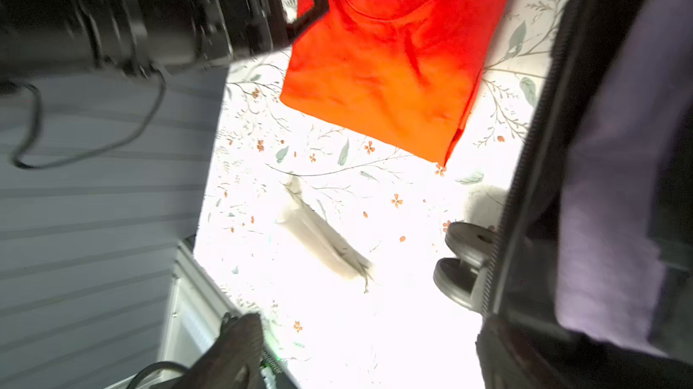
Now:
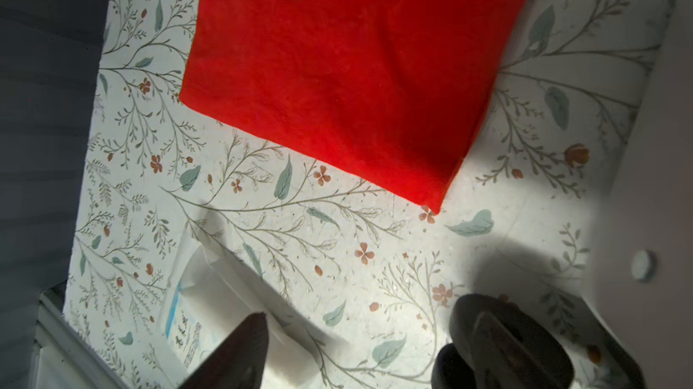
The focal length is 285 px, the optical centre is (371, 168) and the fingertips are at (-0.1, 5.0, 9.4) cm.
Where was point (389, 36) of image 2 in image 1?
[413, 49]
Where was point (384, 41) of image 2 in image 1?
[410, 53]
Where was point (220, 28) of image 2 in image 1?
[306, 51]
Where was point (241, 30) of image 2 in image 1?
[319, 51]
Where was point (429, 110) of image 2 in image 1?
[439, 97]
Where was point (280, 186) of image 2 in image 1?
[341, 156]
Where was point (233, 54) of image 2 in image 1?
[314, 68]
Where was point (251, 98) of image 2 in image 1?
[325, 96]
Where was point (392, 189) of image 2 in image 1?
[415, 154]
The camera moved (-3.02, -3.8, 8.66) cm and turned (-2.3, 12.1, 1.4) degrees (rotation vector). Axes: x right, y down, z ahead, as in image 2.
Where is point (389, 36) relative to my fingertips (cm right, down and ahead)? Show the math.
In image 1: (413, 49)
Lens distortion: small
Corrected for the turn = (413, 49) rotated by (2.3, -12.1, -1.4) degrees = (350, 36)
Shift in x = 350 − 389 = -39 px
Pixels from centre = 350 − 371 = -21 px
Depth = (focal length × move right − pixels from centre × move ahead) ÷ shift = (285 × (-3.02) − (-21) × 8.66) ÷ (-39) = (-860.7 − (-181.86)) ÷ (-39) = -678.84 ÷ (-39) = 17.4 cm
Right of the camera ≈ 1.1 cm
Down from the camera ≈ -7.6 cm
Offset = (right, down, depth) − fingertips = (1.1, -7.6, 17.4) − (-0.1, 5.0, 9.4) = (1.2, -12.6, 8.0) cm
Between the fingers? no
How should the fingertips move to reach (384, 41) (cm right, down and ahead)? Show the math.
In image 1: (410, 53)
Lens distortion: small
Corrected for the turn = (410, 53) rotated by (2.3, -12.1, -1.4) degrees = (347, 40)
Shift in x = 347 − 384 = -37 px
Pixels from centre = 347 − 371 = -24 px
Depth = (focal length × move right − pixels from centre × move ahead) ÷ shift = (285 × (-3.02) − (-24) × 8.66) ÷ (-37) = (-860.7 − (-207.84)) ÷ (-37) = -652.86 ÷ (-37) = 17.6 cm
Right of the camera ≈ 0.9 cm
Down from the camera ≈ -7.3 cm
Offset = (right, down, depth) − fingertips = (0.9, -7.3, 17.6) − (-0.1, 5.0, 9.4) = (1.0, -12.3, 8.2) cm
Between the fingers? no
